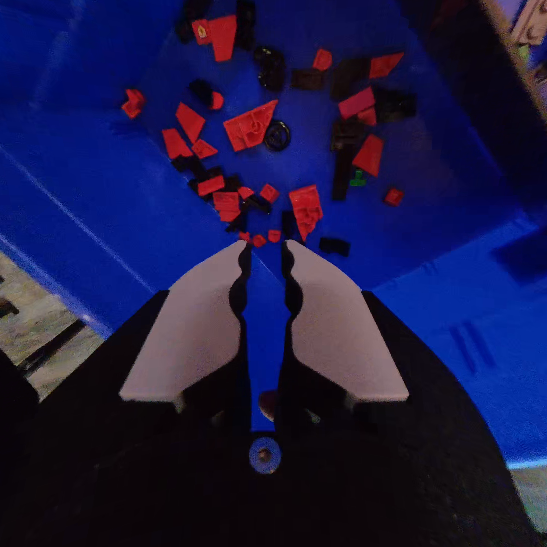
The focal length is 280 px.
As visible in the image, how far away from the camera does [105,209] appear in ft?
0.407

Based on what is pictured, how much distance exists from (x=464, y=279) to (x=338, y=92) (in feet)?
0.368

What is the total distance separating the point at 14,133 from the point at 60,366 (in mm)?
2177

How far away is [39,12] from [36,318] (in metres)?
1.924

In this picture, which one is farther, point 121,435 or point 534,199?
point 534,199

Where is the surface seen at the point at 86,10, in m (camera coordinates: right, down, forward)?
(-0.069, -0.098, 0.098)

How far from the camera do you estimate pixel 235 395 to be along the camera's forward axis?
78 millimetres

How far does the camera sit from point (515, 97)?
0.249 feet

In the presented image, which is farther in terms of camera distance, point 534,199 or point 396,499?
point 534,199

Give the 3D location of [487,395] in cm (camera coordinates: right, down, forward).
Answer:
(7.9, 4.4, 10.5)

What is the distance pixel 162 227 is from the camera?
14.3cm

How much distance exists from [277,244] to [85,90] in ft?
0.417

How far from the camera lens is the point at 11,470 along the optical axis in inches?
8.13

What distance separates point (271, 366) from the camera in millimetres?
161

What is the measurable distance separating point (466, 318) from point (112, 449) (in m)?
0.142

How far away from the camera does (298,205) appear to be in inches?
6.42

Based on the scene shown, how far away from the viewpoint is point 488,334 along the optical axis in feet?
0.389

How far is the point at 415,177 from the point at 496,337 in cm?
8.3

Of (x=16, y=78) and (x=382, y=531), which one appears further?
(x=16, y=78)

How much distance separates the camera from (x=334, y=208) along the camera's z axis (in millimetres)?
163

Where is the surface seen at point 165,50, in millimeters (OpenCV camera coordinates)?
(-56, -115, 138)
